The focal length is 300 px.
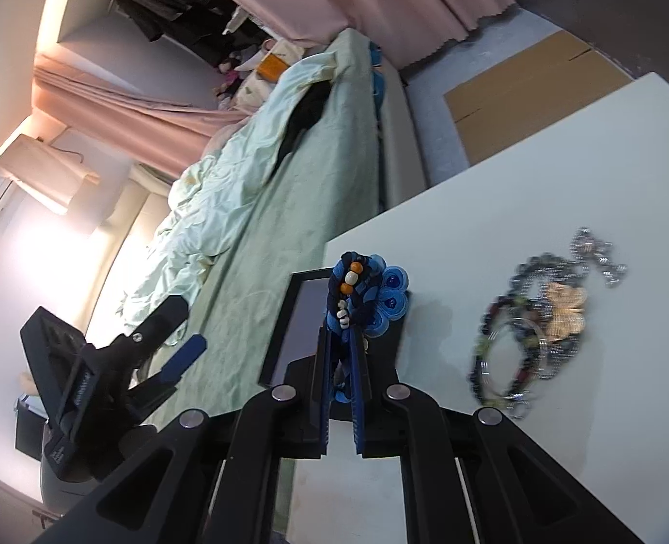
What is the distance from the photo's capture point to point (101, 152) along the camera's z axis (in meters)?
1.887

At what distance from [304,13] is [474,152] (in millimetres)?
1046

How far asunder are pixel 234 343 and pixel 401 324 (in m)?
0.342

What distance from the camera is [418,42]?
3.791 feet

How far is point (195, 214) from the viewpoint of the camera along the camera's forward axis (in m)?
1.147

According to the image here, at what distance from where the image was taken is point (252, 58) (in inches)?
65.45

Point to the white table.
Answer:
(554, 168)

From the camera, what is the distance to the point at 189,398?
1.851 ft

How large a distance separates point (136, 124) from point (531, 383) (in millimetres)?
2510

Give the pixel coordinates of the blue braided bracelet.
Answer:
(361, 289)

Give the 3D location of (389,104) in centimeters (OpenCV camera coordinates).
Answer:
(18.6, -56.9, 88.6)

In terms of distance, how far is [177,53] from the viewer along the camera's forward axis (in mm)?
1779

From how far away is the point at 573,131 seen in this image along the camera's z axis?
0.171 metres

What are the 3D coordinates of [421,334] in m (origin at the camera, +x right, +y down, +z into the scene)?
(0.070, 0.051, 0.231)

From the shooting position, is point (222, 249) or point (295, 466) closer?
point (295, 466)

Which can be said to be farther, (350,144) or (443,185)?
(350,144)

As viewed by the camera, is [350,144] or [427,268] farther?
[350,144]

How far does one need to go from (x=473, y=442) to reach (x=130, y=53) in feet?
9.087

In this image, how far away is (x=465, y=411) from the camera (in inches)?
6.84
